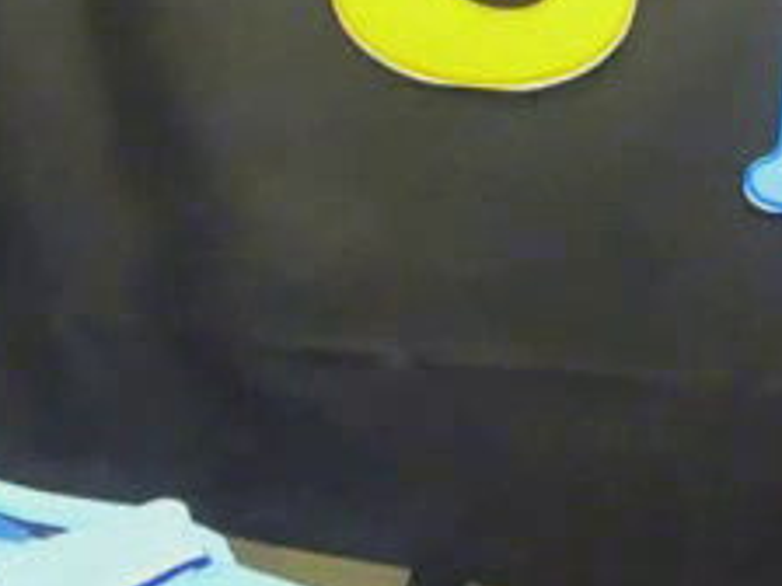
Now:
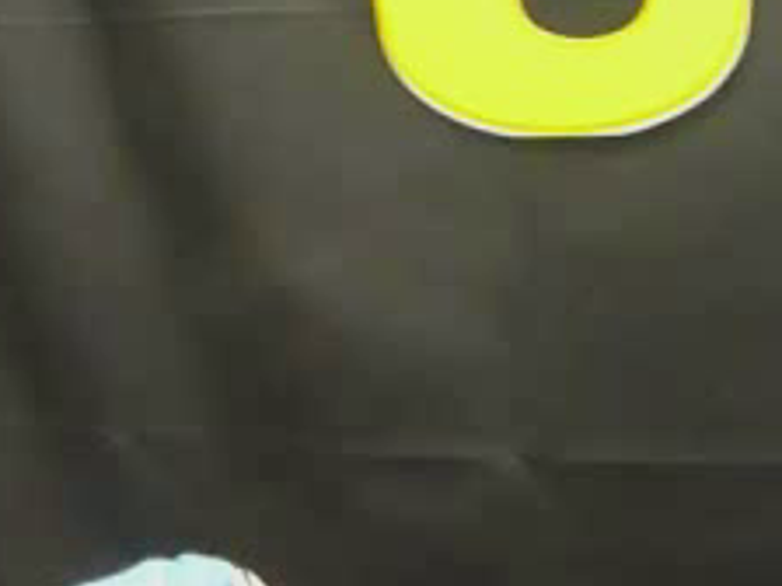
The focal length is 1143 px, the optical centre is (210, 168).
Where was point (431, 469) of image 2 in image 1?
[326, 358]
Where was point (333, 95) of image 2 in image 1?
[281, 33]
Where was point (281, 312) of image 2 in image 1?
[210, 214]
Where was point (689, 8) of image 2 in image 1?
out of view
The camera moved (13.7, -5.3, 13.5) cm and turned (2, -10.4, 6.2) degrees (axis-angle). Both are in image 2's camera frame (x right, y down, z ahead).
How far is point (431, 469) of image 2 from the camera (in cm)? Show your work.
Same point in image 1: (326, 358)
Lens distortion: too large to triangulate
Depth ≈ 82.4 cm
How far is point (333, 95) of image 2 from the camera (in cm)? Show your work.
Same point in image 1: (281, 33)
Lens distortion: too large to triangulate
Depth ≈ 84.9 cm
